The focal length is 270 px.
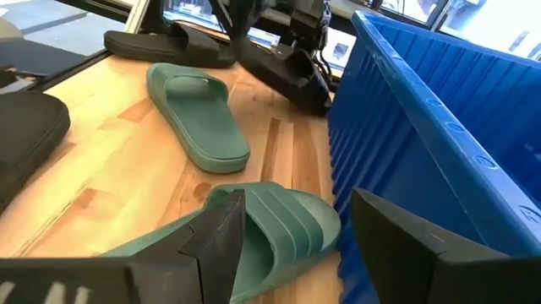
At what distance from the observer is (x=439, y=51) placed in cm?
51.1

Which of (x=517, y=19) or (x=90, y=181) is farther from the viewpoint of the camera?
(x=517, y=19)

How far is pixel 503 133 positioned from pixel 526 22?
3.722 meters

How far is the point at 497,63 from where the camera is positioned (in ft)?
1.678

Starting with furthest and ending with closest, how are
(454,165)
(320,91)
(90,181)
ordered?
(320,91)
(90,181)
(454,165)

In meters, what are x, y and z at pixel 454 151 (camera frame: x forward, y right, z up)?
(0.131, 0.086, 0.001)

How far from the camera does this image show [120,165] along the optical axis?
12.37 inches

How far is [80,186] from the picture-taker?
0.278 metres

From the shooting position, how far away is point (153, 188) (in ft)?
0.996

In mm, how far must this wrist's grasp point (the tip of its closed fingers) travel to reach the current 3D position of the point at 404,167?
128

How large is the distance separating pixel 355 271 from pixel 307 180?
16.5 cm

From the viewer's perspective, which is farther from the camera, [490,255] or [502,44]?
[502,44]

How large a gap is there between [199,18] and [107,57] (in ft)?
1.059

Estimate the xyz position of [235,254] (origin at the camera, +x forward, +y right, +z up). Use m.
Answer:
(0.088, -0.013, -0.032)

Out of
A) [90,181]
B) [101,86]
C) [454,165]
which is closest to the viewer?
[454,165]

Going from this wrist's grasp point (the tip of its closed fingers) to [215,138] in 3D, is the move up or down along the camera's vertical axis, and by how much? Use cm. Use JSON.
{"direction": "up", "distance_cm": 3.8}

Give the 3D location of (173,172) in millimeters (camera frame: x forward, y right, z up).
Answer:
(332, -122, -23)

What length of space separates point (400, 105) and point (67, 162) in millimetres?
340

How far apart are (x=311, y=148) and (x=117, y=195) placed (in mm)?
298

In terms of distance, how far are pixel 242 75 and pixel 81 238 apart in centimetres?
46.4

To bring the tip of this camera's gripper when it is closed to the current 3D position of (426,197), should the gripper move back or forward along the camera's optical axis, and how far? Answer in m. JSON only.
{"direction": "forward", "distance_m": 0.058}

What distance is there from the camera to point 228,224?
7.8cm

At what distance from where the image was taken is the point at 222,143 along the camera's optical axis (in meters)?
0.367

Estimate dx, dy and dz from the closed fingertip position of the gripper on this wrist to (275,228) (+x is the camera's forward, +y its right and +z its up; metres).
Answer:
(0.119, -0.010, -0.044)

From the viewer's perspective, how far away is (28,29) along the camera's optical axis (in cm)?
189.1

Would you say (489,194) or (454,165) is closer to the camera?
(489,194)

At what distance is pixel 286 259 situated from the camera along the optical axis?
0.724 feet
